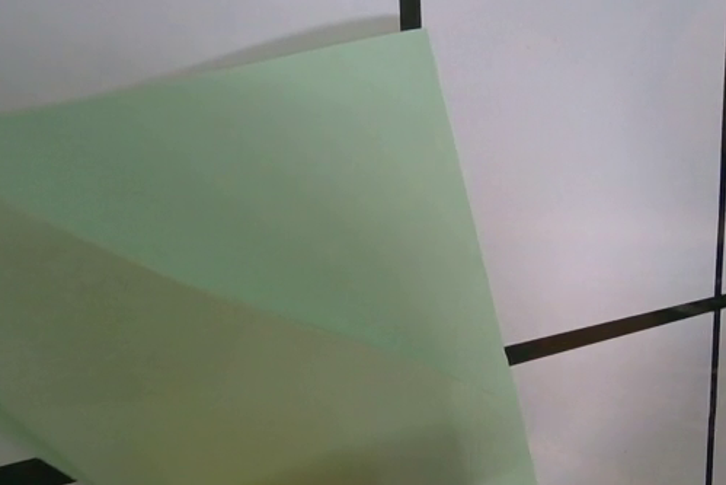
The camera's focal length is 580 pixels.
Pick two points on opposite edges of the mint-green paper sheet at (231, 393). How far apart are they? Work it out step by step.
Physical size ≈ 7.3 cm
Opposite edges: (23, 436), (500, 338)
Apparent size = √((500 - 23)² + (436 - 338)²) = 487 px
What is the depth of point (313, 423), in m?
0.086
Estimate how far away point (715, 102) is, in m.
0.145
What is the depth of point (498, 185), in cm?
10.3
